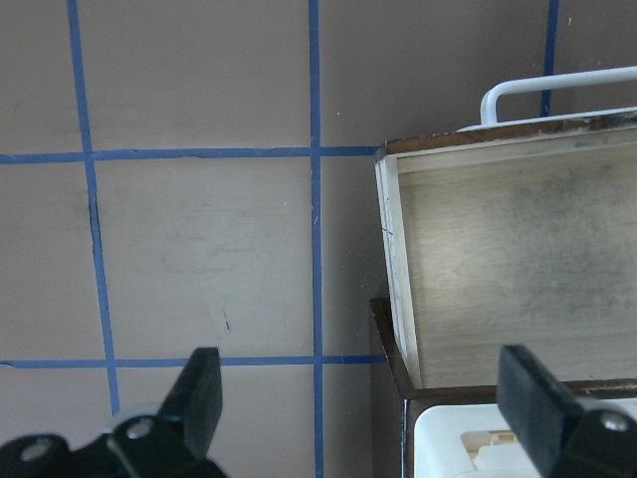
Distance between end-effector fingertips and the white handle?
31.8 cm
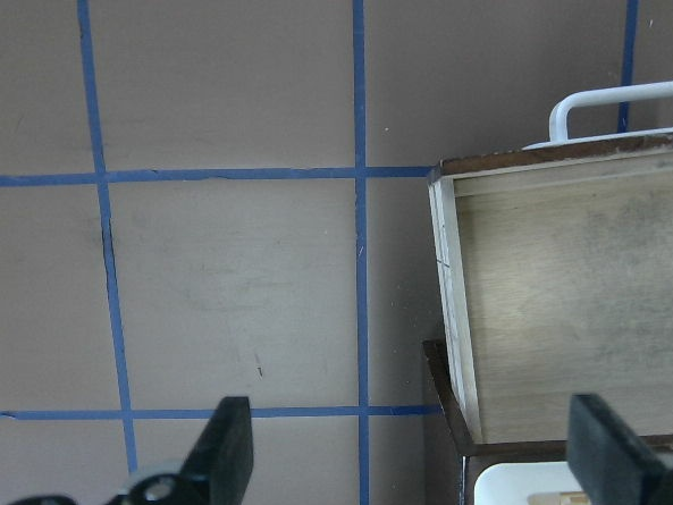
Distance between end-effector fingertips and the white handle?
29.8 cm
